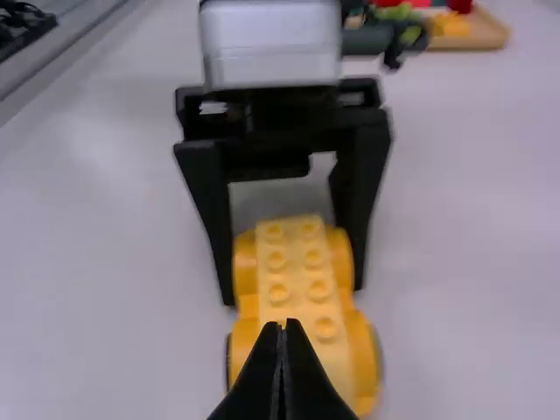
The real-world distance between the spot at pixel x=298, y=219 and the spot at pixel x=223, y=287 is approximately 5 cm.
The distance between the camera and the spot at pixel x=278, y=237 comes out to 16 cm.
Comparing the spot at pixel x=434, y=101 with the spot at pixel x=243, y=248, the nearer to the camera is the spot at pixel x=243, y=248.
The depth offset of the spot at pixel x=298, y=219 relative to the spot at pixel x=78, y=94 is -19 cm.
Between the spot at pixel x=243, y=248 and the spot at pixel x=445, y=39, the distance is 39 cm.
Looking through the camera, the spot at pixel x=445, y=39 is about 40 cm away.
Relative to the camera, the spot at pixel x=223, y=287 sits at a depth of 16 cm.
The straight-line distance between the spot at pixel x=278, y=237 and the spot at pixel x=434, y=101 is 25 cm.
